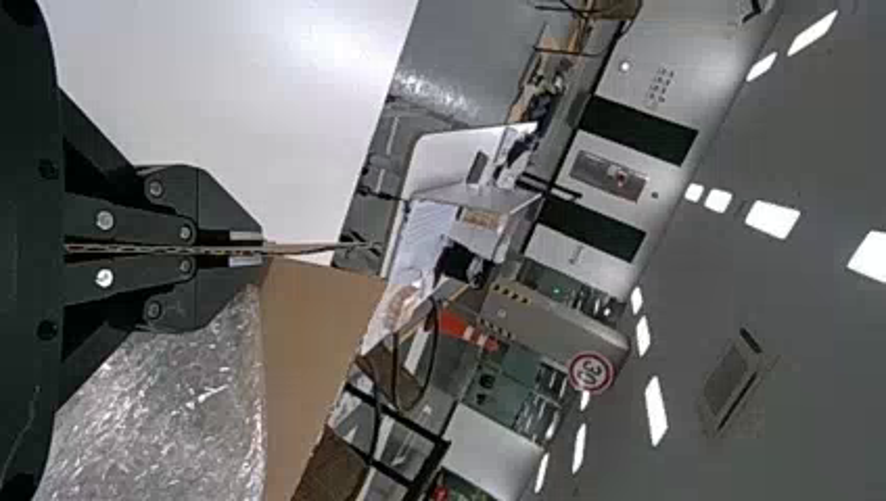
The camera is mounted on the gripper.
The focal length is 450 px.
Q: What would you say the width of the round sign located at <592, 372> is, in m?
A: around 0.45 metres
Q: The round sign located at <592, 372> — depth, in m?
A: around 4.78 metres
